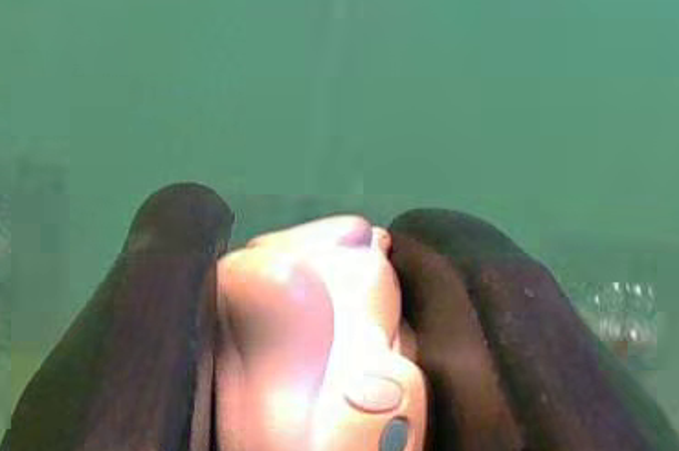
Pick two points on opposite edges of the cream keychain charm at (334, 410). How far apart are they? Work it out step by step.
Physical size ≈ 2.0 cm
Endpoints: (217, 410), (424, 410)
Size in the image = 424 - 217 = 207 px
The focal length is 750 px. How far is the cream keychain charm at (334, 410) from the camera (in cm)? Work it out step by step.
Distance = focal length * physical size / size in the image = 750 * 2.0 / 207 = 7.2 cm
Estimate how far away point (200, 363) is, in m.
0.066
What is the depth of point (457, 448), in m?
0.067
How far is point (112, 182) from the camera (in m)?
0.183
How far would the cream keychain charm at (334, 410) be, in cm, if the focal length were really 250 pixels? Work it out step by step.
Distance = focal length * physical size / size in the image = 250 * 2.0 / 207 = 2.4 cm
